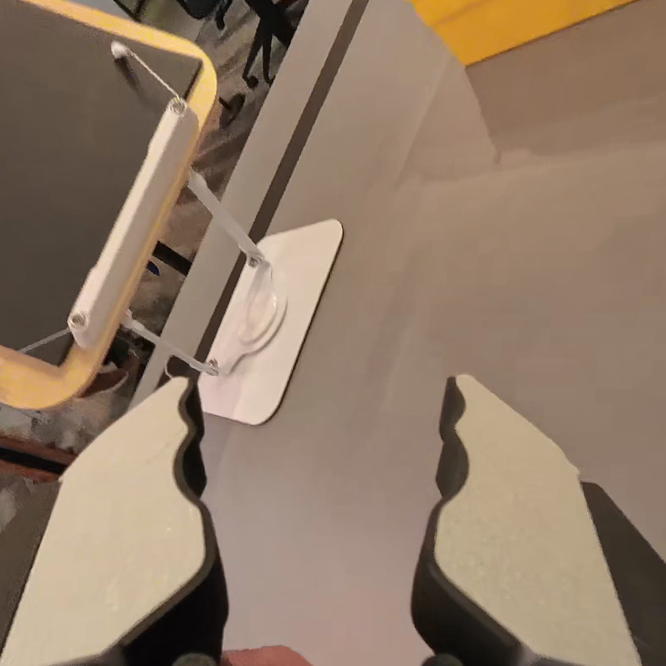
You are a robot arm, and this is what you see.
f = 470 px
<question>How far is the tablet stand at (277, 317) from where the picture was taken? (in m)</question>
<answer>0.49 m</answer>
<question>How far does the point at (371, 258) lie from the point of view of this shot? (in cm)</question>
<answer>45 cm</answer>
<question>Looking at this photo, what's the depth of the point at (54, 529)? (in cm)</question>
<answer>7 cm</answer>
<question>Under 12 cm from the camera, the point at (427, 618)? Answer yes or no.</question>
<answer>yes</answer>
